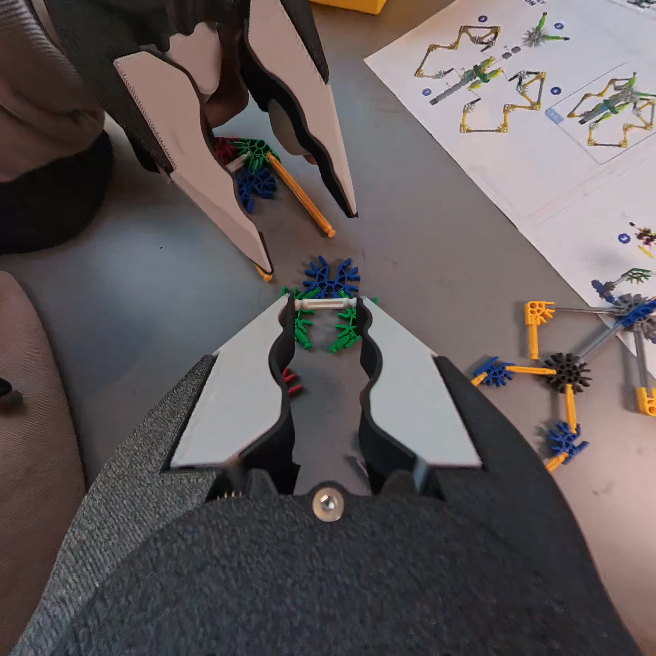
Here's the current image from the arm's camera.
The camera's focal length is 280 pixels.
From the camera's point of view, which is nearer: the short white rod located at (325, 303) or the blue connector located at (331, 276)? Return JSON. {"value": "short white rod"}
From the camera's point of view, which is nearer: the spot at pixel (105, 160) or the spot at pixel (561, 303)? Return JSON. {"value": "spot at pixel (561, 303)"}
From the camera's point of view, which is nearer: the spot at pixel (426, 406) or the spot at pixel (42, 560)? Return JSON. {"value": "spot at pixel (426, 406)"}
From the camera's point of view, which is nearer: the spot at pixel (427, 401) or the spot at pixel (630, 615)? Return JSON. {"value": "spot at pixel (427, 401)"}
Find the real distance, not the image one, between the short white rod located at (325, 303) and the blue connector located at (331, 276). In millimeters, please. Return JSON. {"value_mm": 48}
What's the distance between the spot at pixel (426, 406) and the spot at pixel (105, 160)? In millimeters, please. Return JSON. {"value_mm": 305}
What's the range from the camera to the spot at pixel (199, 396)? In millimeters, please. Return JSON. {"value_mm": 79}
